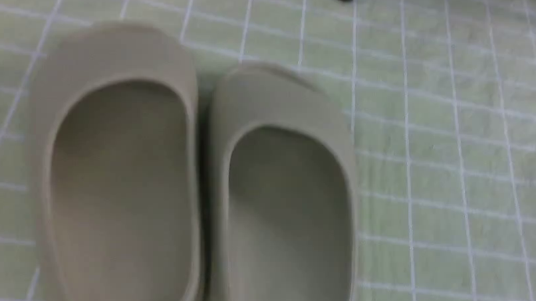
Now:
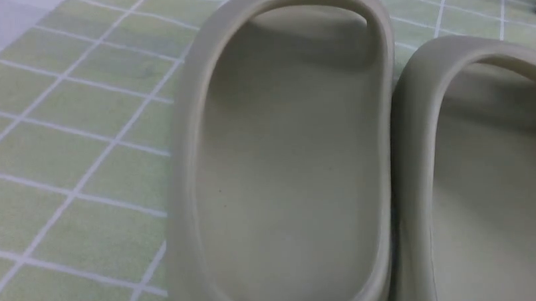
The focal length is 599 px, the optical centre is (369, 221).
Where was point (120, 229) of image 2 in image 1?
[3, 259]
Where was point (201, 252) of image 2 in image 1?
[67, 288]
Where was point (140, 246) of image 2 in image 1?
[21, 271]
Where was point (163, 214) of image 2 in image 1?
[33, 243]
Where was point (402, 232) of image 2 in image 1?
[210, 247]
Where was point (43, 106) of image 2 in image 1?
out of view
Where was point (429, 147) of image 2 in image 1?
[223, 188]
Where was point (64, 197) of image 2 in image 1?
out of view
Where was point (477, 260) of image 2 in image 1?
[265, 255]
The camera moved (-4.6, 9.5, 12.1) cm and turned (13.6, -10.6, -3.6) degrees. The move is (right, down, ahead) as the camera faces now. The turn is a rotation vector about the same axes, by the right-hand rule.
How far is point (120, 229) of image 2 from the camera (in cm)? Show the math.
Same point in image 1: (3, 259)
Lens distortion: small
Without the rotation = (3, 259) rotated by (-13.6, 10.6, 3.6) degrees = (125, 378)
Shift in y = 378 - 229 = 149 px
Pixels from centre = 378 - 221 = 157 px
Depth = (focal length * move down - pixels from centre * move ahead) / shift = (599 * 9.5 - 157 * 12.1) / 149 = (5690.5 - 1899.7) / 149 = 3790.8 / 149 = 25.4 cm
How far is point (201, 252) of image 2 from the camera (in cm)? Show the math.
Same point in image 1: (67, 288)
Lens distortion: small
Without the rotation = (67, 288) rotated by (-13.6, 10.6, 3.6) degrees = (177, 412)
Shift in y = 412 - 252 = 160 px
Pixels from centre = 412 - 221 = 191 px
Depth = (focal length * move down - pixels from centre * move ahead) / shift = (599 * 9.5 - 191 * 12.1) / 160 = (5690.5 - 2311.1) / 160 = 3379.4 / 160 = 21.1 cm
